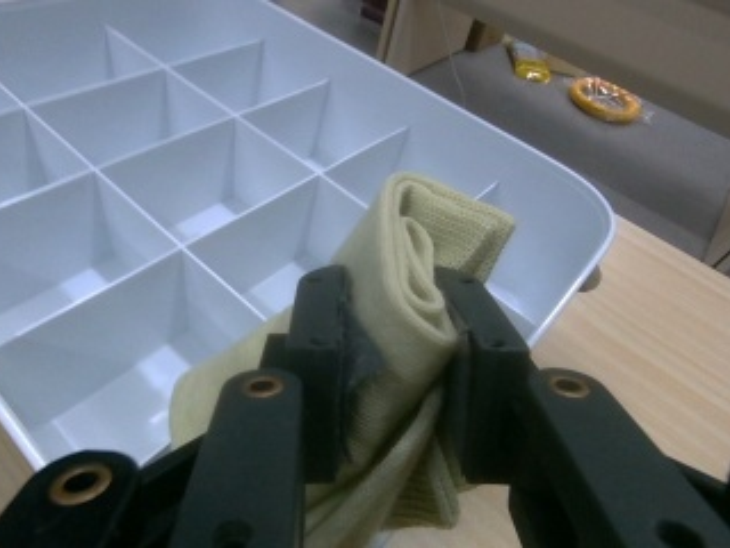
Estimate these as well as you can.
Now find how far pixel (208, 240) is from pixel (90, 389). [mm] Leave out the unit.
77
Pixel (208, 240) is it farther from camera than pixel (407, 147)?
Nope.
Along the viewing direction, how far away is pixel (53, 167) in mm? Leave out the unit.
239
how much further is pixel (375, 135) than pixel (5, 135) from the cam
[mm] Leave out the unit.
76
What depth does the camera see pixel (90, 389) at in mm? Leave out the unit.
196
